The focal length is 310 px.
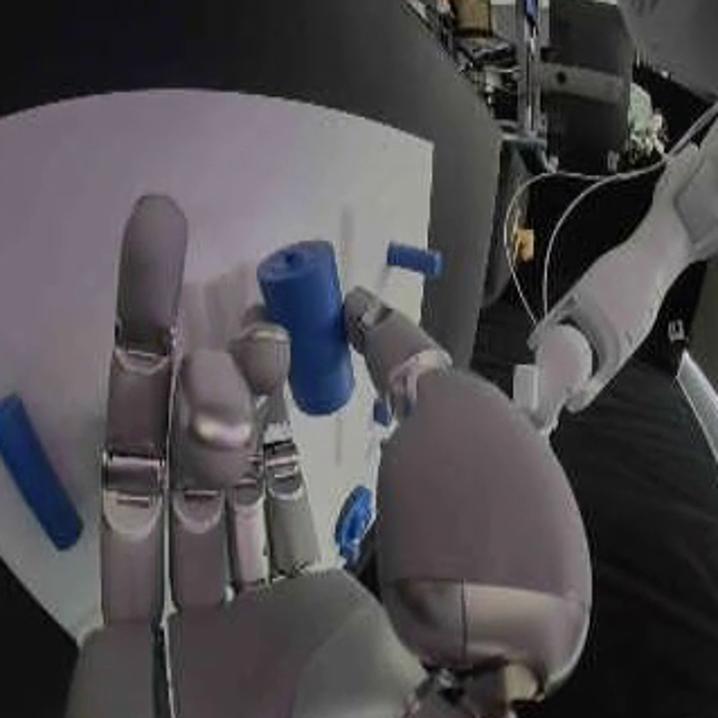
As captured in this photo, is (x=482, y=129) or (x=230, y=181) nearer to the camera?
(x=230, y=181)

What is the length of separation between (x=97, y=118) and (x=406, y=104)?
0.795 ft

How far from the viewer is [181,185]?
0.104m

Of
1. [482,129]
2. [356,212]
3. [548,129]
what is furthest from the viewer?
[548,129]

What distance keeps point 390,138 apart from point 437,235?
15.5cm

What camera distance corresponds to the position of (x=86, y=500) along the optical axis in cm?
8.9

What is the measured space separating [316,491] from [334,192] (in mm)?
187

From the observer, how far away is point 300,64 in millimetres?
140

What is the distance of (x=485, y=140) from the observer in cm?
48.0

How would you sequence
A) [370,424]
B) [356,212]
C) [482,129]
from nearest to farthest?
[356,212] → [370,424] → [482,129]

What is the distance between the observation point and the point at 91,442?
9.0 cm

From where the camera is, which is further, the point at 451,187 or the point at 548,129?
the point at 548,129

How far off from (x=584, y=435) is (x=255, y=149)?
1.843 meters

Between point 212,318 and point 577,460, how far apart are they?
65.13 inches

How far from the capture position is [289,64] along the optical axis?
134 millimetres

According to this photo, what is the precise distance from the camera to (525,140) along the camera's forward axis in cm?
97.6

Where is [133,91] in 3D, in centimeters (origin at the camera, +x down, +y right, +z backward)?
(-8.4, -7.9, -7.8)

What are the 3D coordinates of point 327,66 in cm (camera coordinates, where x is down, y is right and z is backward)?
(-14.5, -1.5, -15.7)

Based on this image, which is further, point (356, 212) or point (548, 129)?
point (548, 129)

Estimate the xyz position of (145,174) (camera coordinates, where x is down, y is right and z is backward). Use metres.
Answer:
(-0.059, -0.079, -0.090)

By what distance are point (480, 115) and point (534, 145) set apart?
0.793 metres

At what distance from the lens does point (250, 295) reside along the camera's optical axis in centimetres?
14.8

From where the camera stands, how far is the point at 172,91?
0.295 ft
